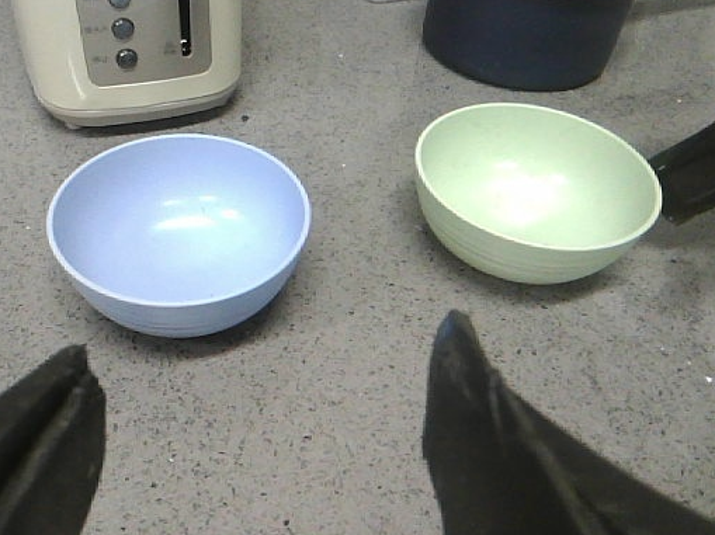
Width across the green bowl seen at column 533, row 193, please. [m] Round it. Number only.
0.13

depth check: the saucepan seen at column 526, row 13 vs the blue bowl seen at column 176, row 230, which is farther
saucepan

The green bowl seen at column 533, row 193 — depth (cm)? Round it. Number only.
45

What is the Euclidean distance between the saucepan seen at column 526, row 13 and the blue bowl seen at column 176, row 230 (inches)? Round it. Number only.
12

